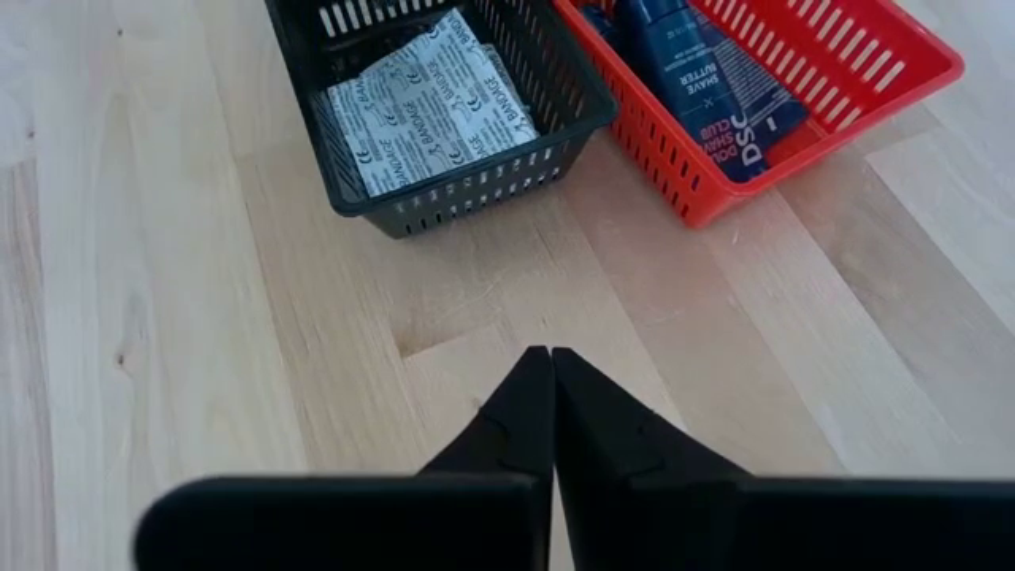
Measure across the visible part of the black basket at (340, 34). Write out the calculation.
Actual size ≈ 11.1 cm
Opposite edges: (308, 127), (575, 41)
Size in the image = sqrt((575 - 308)^2 + (127 - 41)^2) = 281 px
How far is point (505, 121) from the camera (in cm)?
24.7
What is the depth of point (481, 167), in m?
0.187
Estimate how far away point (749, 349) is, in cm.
21.0
